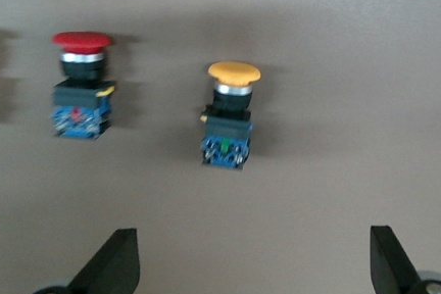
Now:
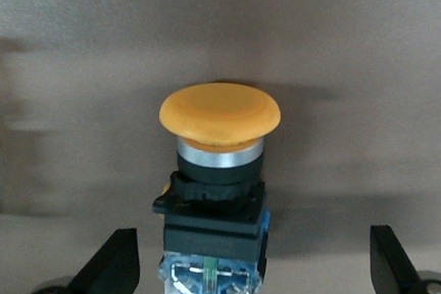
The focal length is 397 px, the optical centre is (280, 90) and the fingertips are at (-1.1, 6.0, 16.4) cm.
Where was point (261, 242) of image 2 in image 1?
[249, 134]
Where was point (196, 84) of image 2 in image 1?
[221, 61]
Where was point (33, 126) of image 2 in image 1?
[137, 79]
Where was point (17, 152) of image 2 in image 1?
[127, 93]
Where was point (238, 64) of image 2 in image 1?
[241, 54]
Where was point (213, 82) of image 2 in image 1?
[230, 61]
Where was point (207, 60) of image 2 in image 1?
[227, 51]
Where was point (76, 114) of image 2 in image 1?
[160, 74]
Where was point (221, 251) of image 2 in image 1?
[230, 135]
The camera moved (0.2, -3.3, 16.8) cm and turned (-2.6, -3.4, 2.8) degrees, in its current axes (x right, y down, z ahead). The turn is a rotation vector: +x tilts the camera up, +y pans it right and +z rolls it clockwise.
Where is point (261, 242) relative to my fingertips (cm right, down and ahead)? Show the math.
Match in image 1: (249, 134)
Lens distortion: small
Corrected for the turn = (249, 134) rotated by (2.6, 3.4, -2.8) degrees = (274, 117)
Parallax in y = 117 − 242 = -125 px
Pixels from centre = 117 − 90 = 27 px
Depth = (focal length × move down − pixels from centre × move ahead) ÷ parallax = (397 × (-3.3) − 27 × 16.8) ÷ (-125) = (-1310.1 − 453.6) ÷ (-125) = -1763.7 ÷ (-125) = 14.1 cm
Right of the camera = (x − centre x) × depth ÷ focal length = (261 − 280) × 14.1 ÷ 397 = -0.7 cm
Down from the camera = (y − centre y) × depth ÷ focal length = (242 − 90) × 14.1 ÷ 397 = 5.4 cm
Offset = (right, down, depth) − fingertips = (-0.7, 5.4, 14.1) − (-1.1, 6.0, 16.4) = (0.4, -0.6, -2.3) cm
If I closed now, would that point be between the fingertips? yes
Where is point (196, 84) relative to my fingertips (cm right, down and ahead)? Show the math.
Match in image 1: (221, 61)
Lens distortion: small
Corrected for the turn = (221, 61) rotated by (2.6, 3.4, -2.8) degrees = (243, 45)
Parallax in x = 243 − 196 = 47 px
Pixels from centre = 243 − 280 = -37 px
Depth = (focal length × move right − pixels from centre × move ahead) ÷ parallax = (397 × 0.2 − (-37) × 16.8) ÷ 47 = (79.4 − (-621.6)) ÷ 47 = 701 ÷ 47 = 14.9 cm
Right of the camera = (x − centre x) × depth ÷ focal length = (196 − 280) × 14.9 ÷ 397 = -3.2 cm
Down from the camera = (y − centre y) × depth ÷ focal length = (84 − 90) × 14.9 ÷ 397 = -0.2 cm
Offset = (right, down, depth) − fingertips = (-3.2, -0.2, 14.9) − (-1.1, 6.0, 16.4) = (-2.1, -6.2, -1.5) cm
If I closed now, would that point be between the fingertips? no
